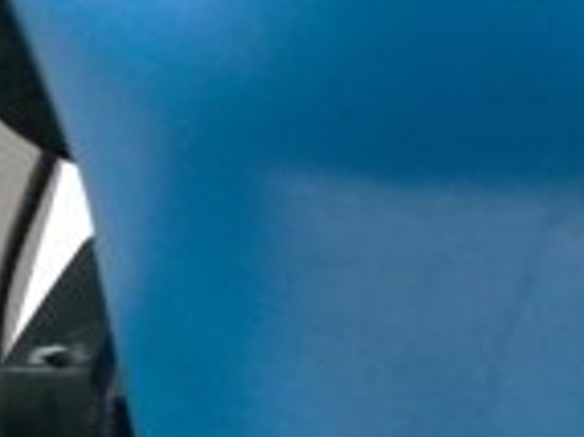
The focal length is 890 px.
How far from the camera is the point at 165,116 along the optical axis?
46 millimetres

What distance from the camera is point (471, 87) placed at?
0.04m

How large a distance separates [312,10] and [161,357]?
3.1cm

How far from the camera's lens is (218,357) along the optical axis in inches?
2.30

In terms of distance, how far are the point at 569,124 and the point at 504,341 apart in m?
0.02

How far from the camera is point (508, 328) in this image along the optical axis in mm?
52

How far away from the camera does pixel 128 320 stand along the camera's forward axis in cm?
6.2

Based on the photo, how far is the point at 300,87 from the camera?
0.04 m

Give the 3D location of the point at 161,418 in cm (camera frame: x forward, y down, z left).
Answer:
(6.7, 1.5, 1.0)

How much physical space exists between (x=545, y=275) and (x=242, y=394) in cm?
2.2

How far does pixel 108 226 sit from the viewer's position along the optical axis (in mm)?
57

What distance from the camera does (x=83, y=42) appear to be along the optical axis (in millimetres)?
45

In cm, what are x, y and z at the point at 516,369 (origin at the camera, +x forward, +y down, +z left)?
(5.4, 0.9, -1.4)

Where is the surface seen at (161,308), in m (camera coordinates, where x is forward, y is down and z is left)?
(0.058, 0.006, 0.009)

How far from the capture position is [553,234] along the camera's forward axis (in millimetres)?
47

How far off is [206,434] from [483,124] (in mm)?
34

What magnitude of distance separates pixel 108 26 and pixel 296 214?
14mm
